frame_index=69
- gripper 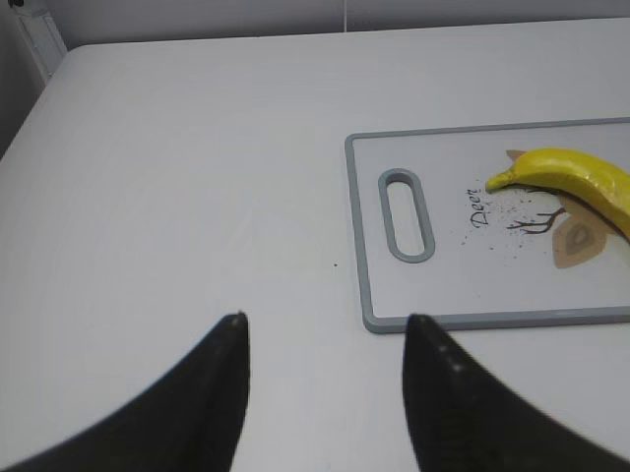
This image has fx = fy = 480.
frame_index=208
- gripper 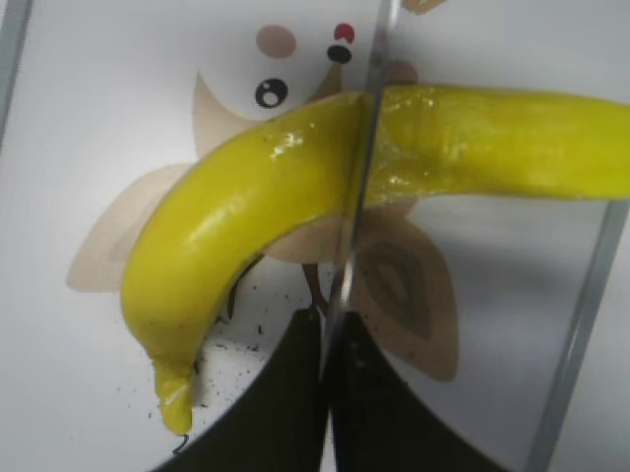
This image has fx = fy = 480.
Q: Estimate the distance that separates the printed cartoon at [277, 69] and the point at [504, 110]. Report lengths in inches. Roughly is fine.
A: Approximately 3 inches
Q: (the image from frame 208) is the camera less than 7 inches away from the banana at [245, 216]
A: Yes
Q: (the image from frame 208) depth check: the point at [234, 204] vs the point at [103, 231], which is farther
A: The point at [103, 231]
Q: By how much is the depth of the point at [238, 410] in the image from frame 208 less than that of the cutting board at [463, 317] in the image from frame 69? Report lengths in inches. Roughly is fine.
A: 12 inches
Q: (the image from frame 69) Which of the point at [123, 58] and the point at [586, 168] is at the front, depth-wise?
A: The point at [586, 168]
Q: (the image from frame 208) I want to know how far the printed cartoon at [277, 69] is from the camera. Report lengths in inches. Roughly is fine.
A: Approximately 6 inches
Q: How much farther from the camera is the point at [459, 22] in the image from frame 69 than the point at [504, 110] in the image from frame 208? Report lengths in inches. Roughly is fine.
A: 21 inches
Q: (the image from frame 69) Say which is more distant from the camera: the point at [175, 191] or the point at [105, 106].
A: The point at [105, 106]
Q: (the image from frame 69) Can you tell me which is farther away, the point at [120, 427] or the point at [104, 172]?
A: The point at [104, 172]
